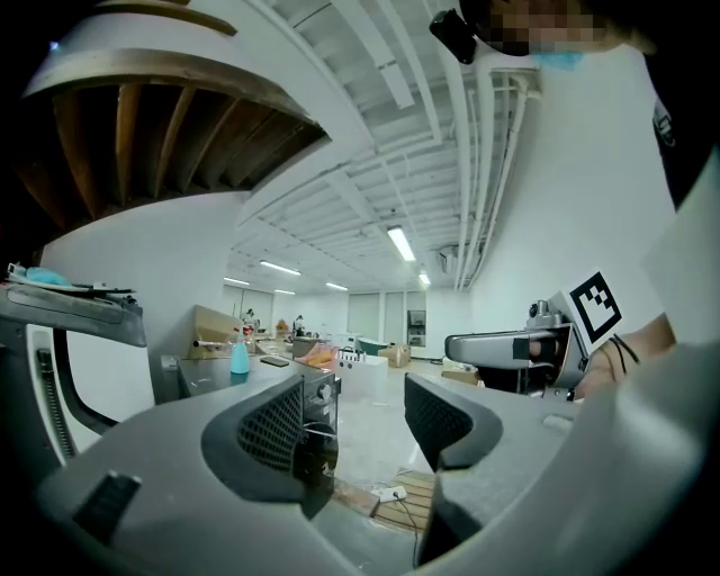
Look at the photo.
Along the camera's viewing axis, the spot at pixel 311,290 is six hundred ninety centimetres out.
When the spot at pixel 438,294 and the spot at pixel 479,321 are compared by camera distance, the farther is the spot at pixel 438,294.
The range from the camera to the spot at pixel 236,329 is one hundred six centimetres.
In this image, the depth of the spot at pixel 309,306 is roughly six hundred sixty-two centimetres.
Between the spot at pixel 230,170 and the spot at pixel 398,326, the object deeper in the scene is the spot at pixel 398,326.
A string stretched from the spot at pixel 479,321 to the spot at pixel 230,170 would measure five hundred thirty-one centimetres.
